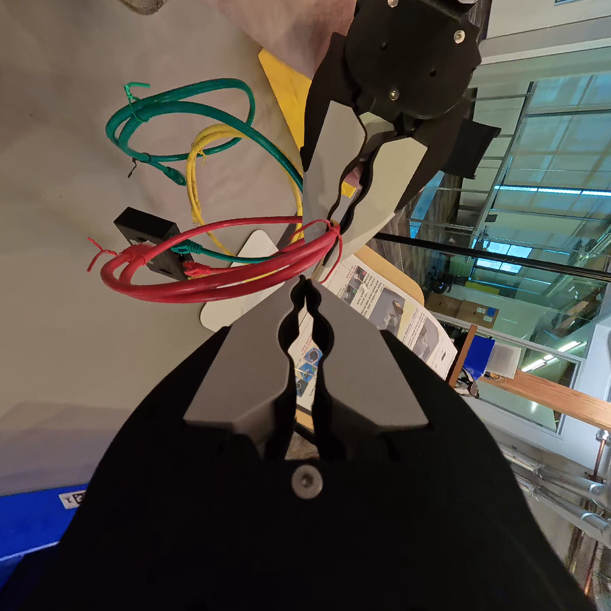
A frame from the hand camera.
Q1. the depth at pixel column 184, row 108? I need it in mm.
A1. 184 millimeters

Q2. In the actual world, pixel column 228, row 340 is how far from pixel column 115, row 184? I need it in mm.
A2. 348 millimeters

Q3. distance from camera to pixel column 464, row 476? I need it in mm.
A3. 54 millimeters

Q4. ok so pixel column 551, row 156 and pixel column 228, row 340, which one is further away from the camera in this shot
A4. pixel column 551, row 156

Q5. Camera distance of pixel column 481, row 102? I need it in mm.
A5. 4078 millimeters

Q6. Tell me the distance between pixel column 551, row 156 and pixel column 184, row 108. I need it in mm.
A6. 6853 millimeters

